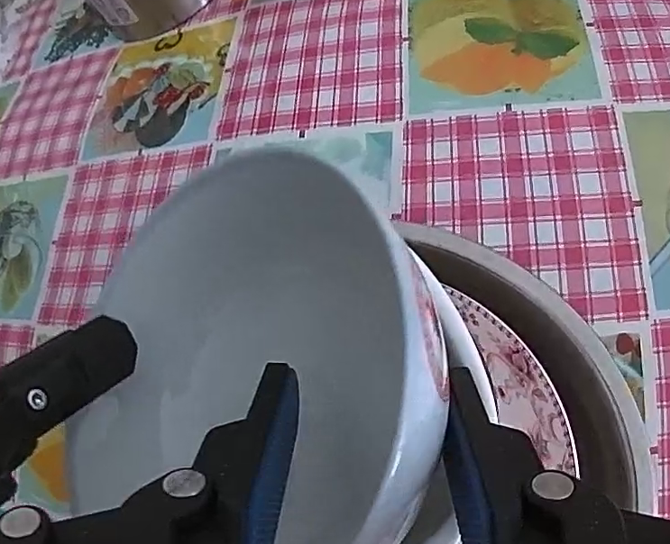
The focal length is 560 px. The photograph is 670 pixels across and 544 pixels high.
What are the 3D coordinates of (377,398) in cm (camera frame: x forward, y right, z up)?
(12.2, 0.9, -2.9)

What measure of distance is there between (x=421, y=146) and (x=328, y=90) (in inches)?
2.96

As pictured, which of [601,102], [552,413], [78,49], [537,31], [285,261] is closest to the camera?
[285,261]

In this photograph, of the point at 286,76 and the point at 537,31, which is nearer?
the point at 537,31

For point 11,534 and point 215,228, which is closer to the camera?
point 11,534

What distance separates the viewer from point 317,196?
0.129 m

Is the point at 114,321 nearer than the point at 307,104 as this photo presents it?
Yes

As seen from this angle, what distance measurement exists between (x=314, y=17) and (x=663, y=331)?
0.300 m

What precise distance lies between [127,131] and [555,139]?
29.2 cm

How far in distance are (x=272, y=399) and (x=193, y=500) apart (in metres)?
0.031

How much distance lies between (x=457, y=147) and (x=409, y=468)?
234 mm

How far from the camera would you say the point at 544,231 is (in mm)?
263

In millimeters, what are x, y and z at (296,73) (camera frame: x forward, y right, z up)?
(345, -26, 129)

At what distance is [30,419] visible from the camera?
111mm

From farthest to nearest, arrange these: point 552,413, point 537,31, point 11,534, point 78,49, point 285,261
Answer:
point 78,49 > point 537,31 > point 552,413 > point 285,261 > point 11,534

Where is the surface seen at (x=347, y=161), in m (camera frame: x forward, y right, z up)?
(0.312, 0.007, 0.063)

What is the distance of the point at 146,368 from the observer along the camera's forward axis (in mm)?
152

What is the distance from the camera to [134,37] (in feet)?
1.365

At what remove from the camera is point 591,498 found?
71mm

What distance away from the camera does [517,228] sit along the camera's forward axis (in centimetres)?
26.8

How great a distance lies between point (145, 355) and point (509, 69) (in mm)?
258

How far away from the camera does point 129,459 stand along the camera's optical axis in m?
0.139

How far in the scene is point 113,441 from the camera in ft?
0.462
